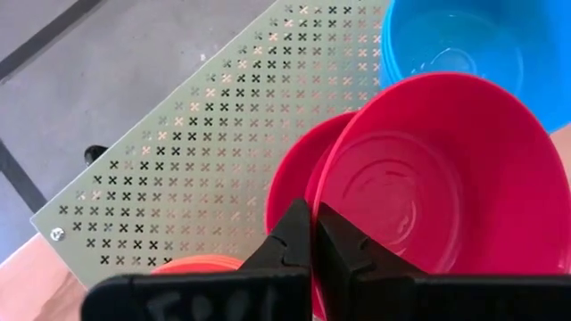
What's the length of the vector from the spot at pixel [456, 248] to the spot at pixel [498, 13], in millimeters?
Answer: 157mm.
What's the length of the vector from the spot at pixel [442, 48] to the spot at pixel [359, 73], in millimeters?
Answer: 61mm.
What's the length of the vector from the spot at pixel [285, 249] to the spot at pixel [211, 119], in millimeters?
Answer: 175mm.
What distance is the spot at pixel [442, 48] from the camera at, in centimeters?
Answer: 20.7cm.
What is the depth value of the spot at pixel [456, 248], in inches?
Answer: 6.3in.
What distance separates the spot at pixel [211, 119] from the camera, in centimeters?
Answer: 22.3cm.
